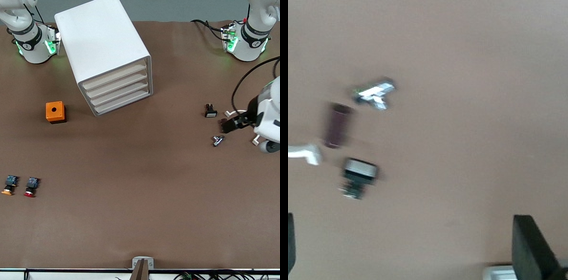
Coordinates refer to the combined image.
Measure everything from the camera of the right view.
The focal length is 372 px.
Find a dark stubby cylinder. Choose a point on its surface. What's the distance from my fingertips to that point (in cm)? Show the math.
Where the fingertips would meet: at (403, 235), depth ≈ 16.4 cm
Dark stubby cylinder: at (338, 125), depth ≈ 54.2 cm
Forward = object depth − fingertip depth = 54.2 − 16.4 = 37.8 cm
Right of the fingertips ≈ -11.9 cm
Down from the fingertips ≈ -1.9 cm
Distance = √(forward² + right² + down²) = √(37.8² + (-11.9)² + (-1.9)²) = 39.7 cm
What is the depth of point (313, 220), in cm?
61.7
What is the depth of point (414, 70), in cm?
53.7
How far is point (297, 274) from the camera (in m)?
0.655
